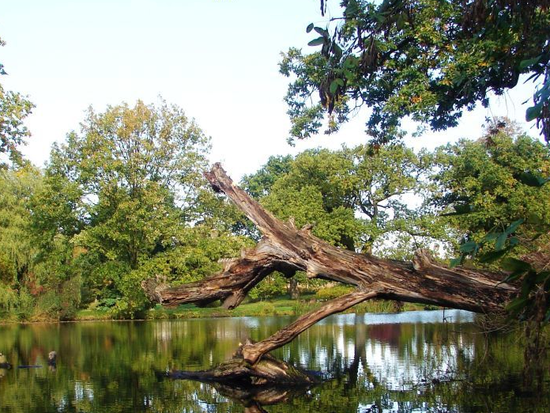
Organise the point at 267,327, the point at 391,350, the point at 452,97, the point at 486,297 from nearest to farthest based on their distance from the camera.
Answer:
the point at 486,297
the point at 452,97
the point at 391,350
the point at 267,327

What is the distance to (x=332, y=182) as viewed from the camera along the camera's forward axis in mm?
41430

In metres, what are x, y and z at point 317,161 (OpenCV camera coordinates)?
(2.70, -2.86, 41.73)

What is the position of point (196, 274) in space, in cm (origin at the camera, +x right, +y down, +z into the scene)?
(-459, 394, 3686)

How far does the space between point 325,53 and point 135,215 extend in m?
31.7

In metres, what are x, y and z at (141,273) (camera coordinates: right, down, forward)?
(-7.65, 3.81, 35.88)

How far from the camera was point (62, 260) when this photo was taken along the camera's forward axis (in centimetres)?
3715

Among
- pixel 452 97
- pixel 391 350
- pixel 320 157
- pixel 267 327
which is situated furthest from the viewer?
pixel 320 157

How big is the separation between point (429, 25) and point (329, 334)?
14914mm

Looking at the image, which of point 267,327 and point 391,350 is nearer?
point 391,350

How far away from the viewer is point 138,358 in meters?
16.9

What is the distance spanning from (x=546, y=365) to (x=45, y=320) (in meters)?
30.3

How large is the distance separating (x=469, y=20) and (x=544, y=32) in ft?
6.08

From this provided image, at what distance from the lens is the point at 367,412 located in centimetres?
959

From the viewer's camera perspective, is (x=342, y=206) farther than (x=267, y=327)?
Yes

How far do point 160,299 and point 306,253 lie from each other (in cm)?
289

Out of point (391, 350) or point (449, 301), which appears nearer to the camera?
point (449, 301)

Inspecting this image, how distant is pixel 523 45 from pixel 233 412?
21.5ft

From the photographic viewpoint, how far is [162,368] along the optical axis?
588 inches

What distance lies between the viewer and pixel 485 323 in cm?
1055

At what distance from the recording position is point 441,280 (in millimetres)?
10250

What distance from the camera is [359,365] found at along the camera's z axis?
15.1 metres

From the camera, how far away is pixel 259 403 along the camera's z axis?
10684 mm
